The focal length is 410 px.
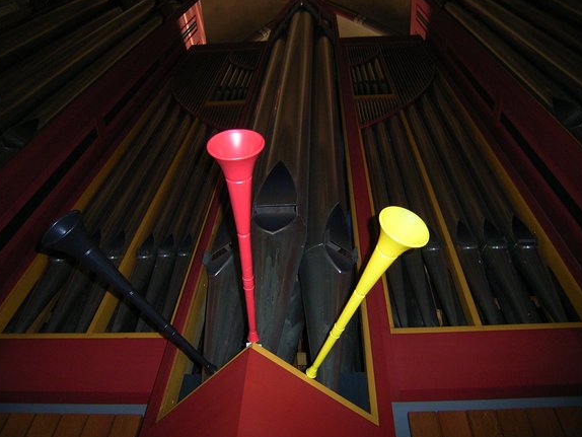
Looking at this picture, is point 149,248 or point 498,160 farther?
point 498,160

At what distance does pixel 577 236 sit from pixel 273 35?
3967mm

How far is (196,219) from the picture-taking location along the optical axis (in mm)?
3186

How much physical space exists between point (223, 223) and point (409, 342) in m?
1.24

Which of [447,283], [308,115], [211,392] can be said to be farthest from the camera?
[308,115]

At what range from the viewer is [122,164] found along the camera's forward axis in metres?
3.78

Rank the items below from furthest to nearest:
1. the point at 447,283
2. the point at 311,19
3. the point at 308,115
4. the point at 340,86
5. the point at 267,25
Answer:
the point at 267,25 → the point at 311,19 → the point at 340,86 → the point at 308,115 → the point at 447,283

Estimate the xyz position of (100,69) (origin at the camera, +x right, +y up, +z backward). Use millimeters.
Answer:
(-1862, 1458, -4030)

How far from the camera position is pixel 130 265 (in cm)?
278

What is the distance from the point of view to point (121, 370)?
2165mm

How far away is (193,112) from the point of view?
4.76m

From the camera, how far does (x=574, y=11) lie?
3891mm

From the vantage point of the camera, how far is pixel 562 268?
250 centimetres

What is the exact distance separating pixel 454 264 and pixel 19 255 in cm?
283

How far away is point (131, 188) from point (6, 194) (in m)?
0.97

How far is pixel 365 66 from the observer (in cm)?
560

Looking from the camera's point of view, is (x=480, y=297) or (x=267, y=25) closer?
(x=480, y=297)

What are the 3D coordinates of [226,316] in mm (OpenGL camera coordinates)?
(-315, -481, -1988)

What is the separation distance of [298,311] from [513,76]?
9.51 feet

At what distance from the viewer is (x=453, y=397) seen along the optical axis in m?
2.01

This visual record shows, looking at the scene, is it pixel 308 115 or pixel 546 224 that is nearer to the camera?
pixel 546 224

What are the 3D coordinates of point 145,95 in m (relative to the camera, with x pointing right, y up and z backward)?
(-1.71, 1.44, -4.82)

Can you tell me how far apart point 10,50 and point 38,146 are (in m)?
1.65
